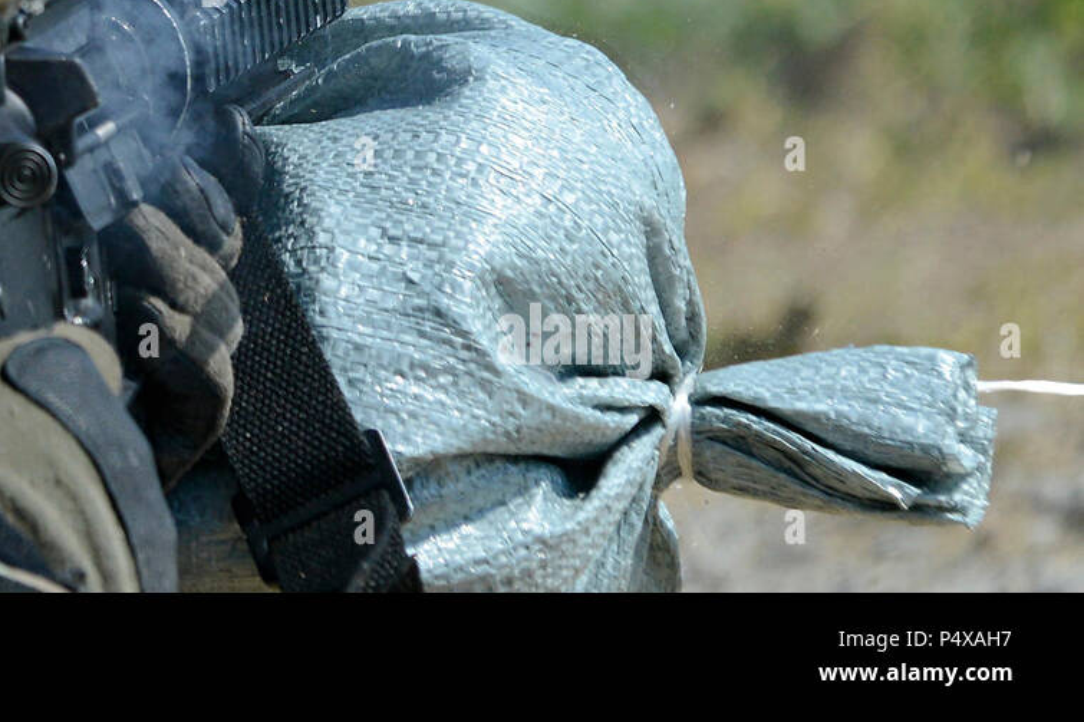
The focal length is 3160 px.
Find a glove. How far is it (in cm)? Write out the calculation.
Pixel: (183, 302)
Edges: (164, 484), (236, 118)
Size in the image = sqrt((236 - 164)**2 + (484 - 118)**2) = 373 px
True size ~ 13.5 cm
Depth = focal length * true size / size in the image = 3160 * 13.5 / 373 = 114.4 cm
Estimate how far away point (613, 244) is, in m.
1.244
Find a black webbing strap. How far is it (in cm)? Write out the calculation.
Pixel: (307, 454)
Edges: (244, 223), (353, 592)
Size in the image = sqrt((353 - 244)**2 + (592 - 223)**2) = 385 px
True size ~ 14.1 cm
Depth = focal length * true size / size in the image = 3160 * 14.1 / 385 = 115.7 cm
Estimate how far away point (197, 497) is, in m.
1.191
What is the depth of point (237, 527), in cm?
118.4
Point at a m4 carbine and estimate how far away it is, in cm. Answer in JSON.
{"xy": [105, 81], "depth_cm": 113.2}
